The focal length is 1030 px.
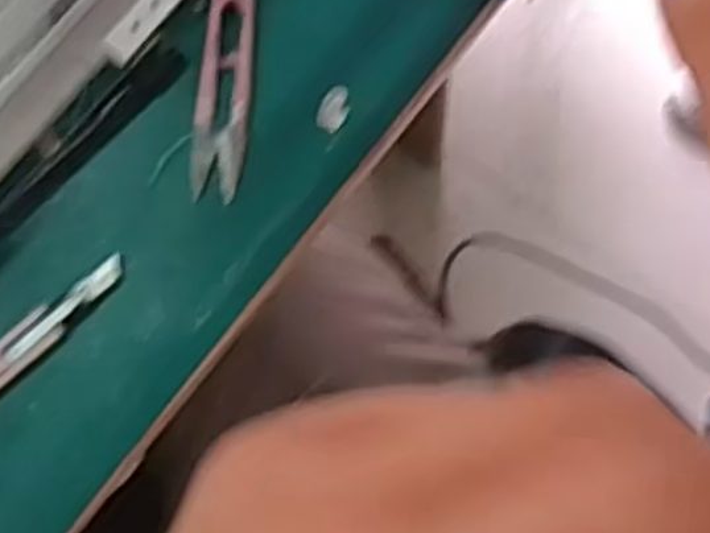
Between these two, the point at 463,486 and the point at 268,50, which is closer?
the point at 463,486

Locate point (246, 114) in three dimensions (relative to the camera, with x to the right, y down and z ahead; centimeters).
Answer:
(-4.9, -6.9, 46.1)

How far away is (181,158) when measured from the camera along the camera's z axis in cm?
45.9

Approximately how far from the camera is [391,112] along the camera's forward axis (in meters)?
0.475

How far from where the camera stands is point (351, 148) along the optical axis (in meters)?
0.469

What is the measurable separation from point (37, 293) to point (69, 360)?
0.113ft

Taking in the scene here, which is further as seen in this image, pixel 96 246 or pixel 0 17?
pixel 96 246

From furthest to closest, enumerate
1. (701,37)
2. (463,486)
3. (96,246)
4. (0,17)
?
(96,246)
(0,17)
(701,37)
(463,486)

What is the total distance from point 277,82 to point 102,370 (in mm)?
151

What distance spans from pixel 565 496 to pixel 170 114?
366mm

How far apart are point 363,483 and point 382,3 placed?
0.371 meters

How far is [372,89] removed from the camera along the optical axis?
47.2cm

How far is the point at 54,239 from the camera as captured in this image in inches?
17.72

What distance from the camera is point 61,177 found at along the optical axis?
0.458 metres

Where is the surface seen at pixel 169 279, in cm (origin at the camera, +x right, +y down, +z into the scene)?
(-8.2, 0.6, 44.7)

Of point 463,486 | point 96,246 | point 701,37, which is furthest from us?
point 96,246

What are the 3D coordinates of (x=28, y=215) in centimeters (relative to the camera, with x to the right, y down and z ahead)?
(-14.6, -2.3, 45.2)

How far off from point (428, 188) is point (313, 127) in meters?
0.799

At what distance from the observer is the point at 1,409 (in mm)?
430

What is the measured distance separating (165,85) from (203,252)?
0.271 ft

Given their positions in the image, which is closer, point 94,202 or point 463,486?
point 463,486

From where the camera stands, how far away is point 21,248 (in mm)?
449

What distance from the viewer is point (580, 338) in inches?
22.58
